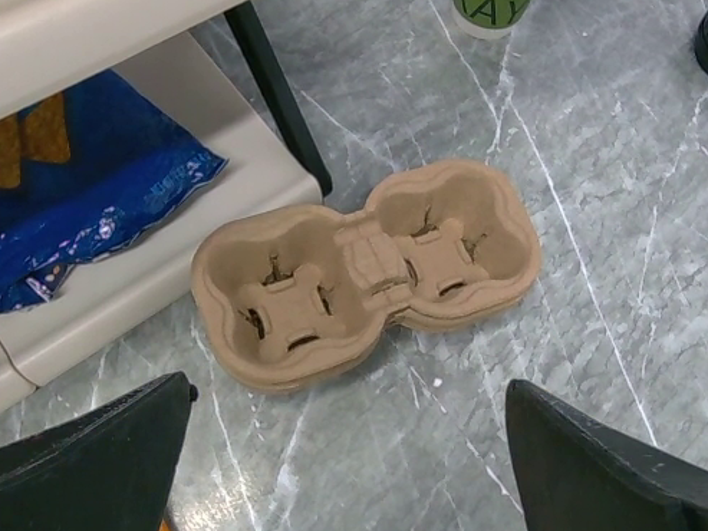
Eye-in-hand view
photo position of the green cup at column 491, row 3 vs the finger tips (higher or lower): Higher.
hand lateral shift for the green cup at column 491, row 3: Right: 10 centimeters.
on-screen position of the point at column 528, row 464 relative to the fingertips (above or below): Below.
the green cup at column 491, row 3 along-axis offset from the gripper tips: 42 centimeters.
